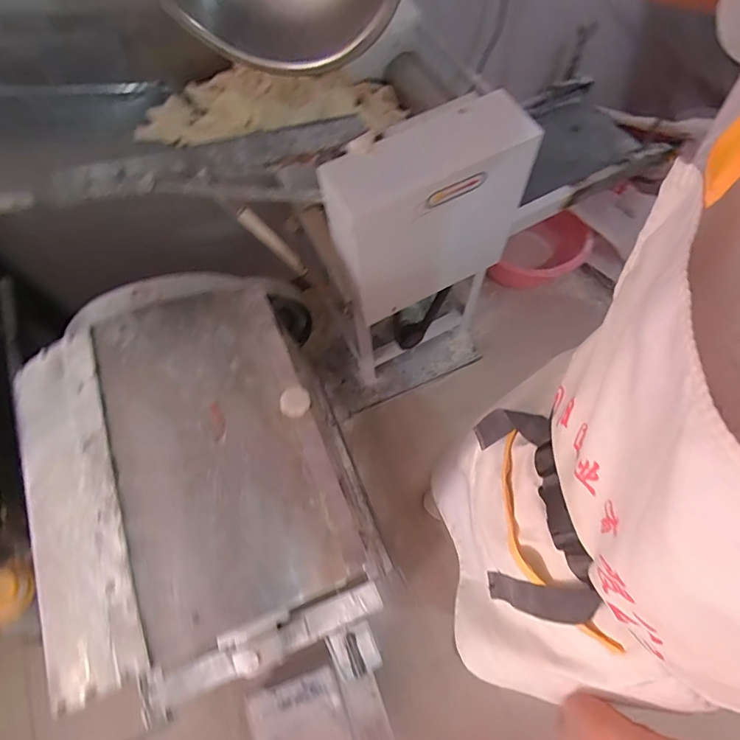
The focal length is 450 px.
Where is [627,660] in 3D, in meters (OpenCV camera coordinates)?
(0.229, 0.259, 0.401)

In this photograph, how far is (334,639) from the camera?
851 millimetres

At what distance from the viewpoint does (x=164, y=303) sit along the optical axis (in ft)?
2.404

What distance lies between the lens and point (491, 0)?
104.0 cm

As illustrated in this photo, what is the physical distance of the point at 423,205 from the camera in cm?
77.0

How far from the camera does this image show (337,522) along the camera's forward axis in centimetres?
64.5

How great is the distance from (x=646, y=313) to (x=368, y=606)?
2.713 feet

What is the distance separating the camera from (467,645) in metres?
0.779

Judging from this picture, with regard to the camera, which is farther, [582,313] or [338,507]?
[582,313]

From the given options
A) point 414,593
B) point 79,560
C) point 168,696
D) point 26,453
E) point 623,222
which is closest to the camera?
point 79,560

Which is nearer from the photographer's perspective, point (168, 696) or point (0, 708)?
point (168, 696)

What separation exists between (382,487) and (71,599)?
97.1cm

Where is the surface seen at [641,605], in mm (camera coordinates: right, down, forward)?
(166, 144, 274)

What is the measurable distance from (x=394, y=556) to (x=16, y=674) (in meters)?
1.281

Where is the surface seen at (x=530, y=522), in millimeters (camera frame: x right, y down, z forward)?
(154, 147, 433)

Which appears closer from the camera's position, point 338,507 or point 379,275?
point 338,507

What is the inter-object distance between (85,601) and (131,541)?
0.335 ft

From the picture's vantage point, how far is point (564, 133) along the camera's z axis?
57.46 inches

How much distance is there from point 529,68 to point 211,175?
115.5 cm

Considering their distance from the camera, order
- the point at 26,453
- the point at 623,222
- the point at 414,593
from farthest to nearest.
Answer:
the point at 623,222 > the point at 414,593 > the point at 26,453

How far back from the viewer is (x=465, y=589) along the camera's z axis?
0.852 meters

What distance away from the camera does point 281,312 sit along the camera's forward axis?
1.256m

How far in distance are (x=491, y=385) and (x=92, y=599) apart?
4.524 feet
